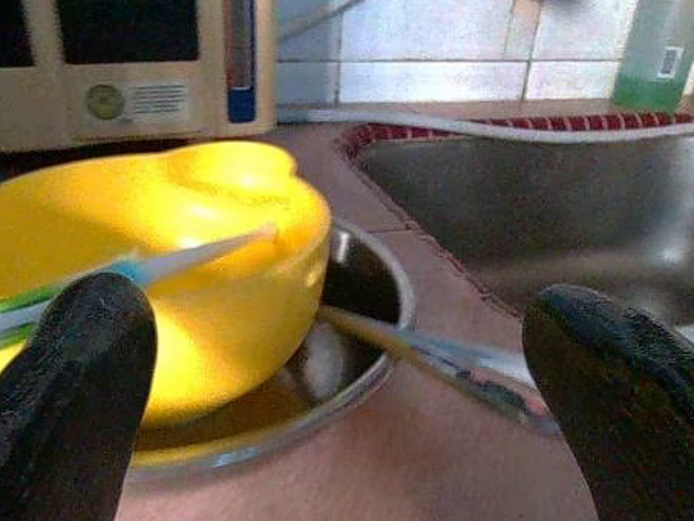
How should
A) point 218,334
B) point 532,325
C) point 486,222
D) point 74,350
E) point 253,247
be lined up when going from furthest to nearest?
point 486,222 > point 253,247 > point 218,334 > point 532,325 > point 74,350

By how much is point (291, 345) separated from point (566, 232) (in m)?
0.464

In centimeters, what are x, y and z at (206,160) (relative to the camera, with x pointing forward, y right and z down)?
(23.8, -5.4, -3.8)

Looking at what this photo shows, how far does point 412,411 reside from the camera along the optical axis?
7.70 inches

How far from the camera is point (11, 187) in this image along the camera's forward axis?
195 mm

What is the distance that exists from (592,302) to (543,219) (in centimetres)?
49.4

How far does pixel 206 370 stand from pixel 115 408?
74 mm

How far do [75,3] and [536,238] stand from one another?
0.420m

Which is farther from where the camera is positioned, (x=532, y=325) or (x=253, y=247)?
(x=253, y=247)

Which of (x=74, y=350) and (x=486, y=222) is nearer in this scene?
(x=74, y=350)

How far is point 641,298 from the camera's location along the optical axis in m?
0.586

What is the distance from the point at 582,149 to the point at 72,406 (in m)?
0.544

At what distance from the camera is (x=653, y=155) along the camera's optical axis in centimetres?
56.9

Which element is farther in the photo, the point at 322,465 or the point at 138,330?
the point at 322,465

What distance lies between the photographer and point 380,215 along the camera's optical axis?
34.0cm

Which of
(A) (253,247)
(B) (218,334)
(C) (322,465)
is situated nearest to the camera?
(B) (218,334)

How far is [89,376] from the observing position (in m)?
0.070

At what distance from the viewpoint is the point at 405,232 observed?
1.051 feet

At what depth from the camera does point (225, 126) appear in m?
0.369

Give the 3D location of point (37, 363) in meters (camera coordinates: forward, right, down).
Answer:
(0.069, -0.035, 0.012)

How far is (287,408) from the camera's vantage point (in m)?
0.190

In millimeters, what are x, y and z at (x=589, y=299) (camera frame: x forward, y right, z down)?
(97, 37, 6)
